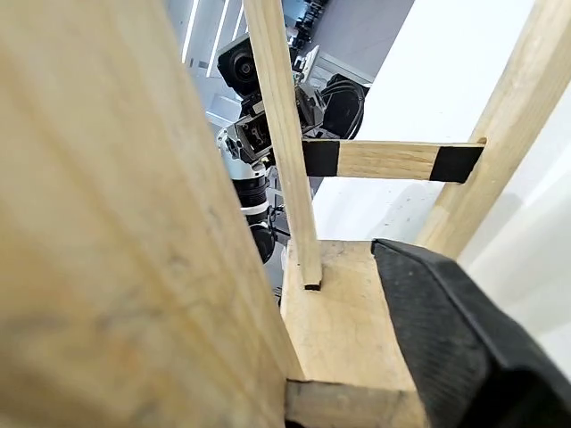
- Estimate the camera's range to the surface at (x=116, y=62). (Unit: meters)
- 0.044 meters, roughly.
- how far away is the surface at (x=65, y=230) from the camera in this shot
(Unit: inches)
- Maybe 1.3 inches.
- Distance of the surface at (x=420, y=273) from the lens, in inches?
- Roughly 2.7 inches from the viewpoint.
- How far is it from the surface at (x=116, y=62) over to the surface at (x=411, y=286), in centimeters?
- It's about 8.0 centimeters.
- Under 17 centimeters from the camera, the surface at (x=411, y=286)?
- yes
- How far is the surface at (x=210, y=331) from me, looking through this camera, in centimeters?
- Estimated at 5.3 centimeters.
